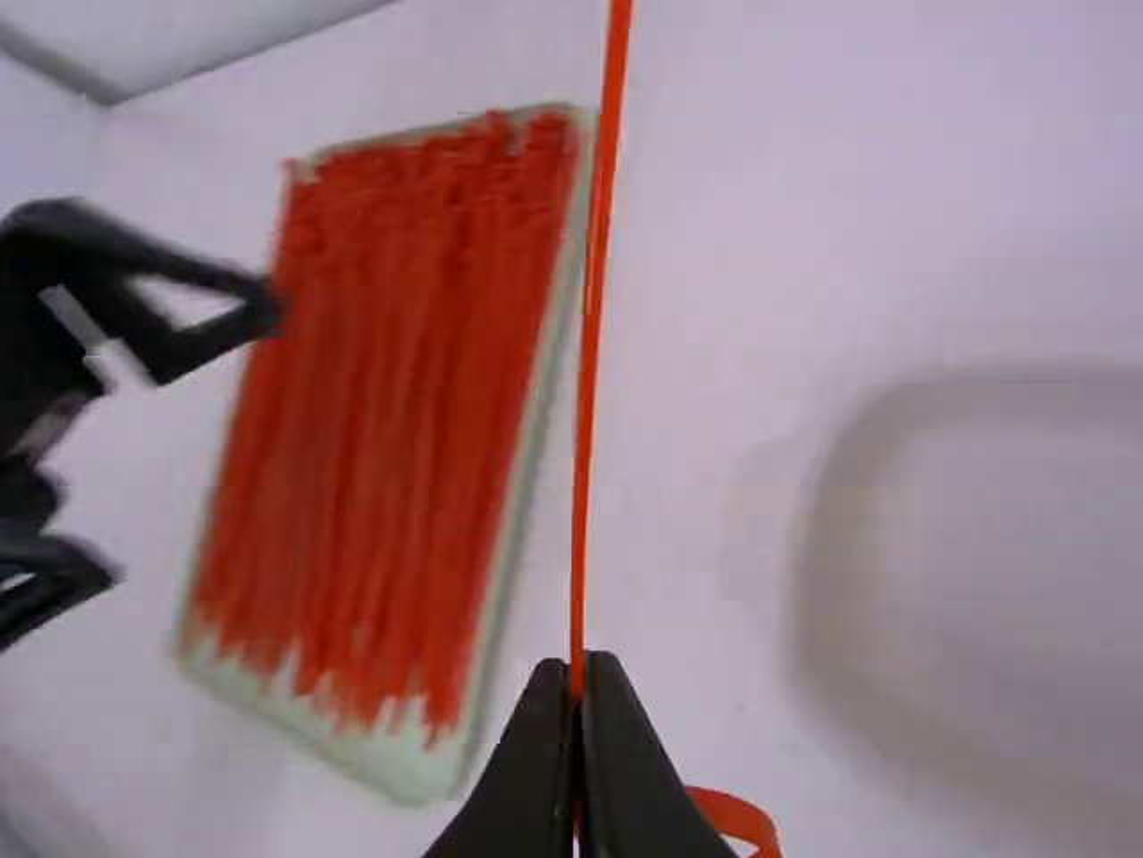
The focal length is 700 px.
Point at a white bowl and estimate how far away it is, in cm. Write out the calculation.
Pixel: (1002, 571)
Endpoints: (967, 374), (967, 792)
Size in the image = 792 - 374 = 418 px
Physical size ≈ 14.3 cm
Distance = focal length * physical size / size in the image = 700 * 14.3 / 418 = 23.9 cm
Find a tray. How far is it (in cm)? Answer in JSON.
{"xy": [384, 420], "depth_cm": 40.2}
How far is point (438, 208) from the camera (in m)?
0.41
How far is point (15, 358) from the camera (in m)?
0.22
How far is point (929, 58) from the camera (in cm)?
28.5
